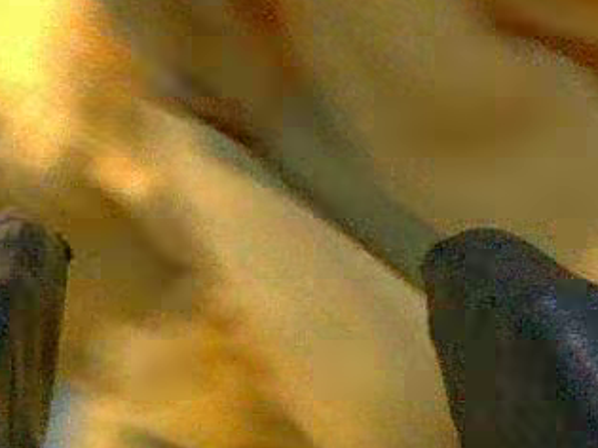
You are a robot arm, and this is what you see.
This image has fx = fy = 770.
Need to know the nearer one: the point at x=551, y=281 or the point at x=19, y=209.
Out of the point at x=551, y=281 and the point at x=19, y=209, closest to the camera is the point at x=551, y=281.
Given the point at x=473, y=312 and the point at x=422, y=84, return the one closer to the camera.
Depth-wise, of the point at x=473, y=312 and the point at x=422, y=84, the nearer is the point at x=473, y=312.
Which is the more distant of the point at x=551, y=409 and the point at x=424, y=10?
Of the two, the point at x=551, y=409 and the point at x=424, y=10, the farther is the point at x=424, y=10.
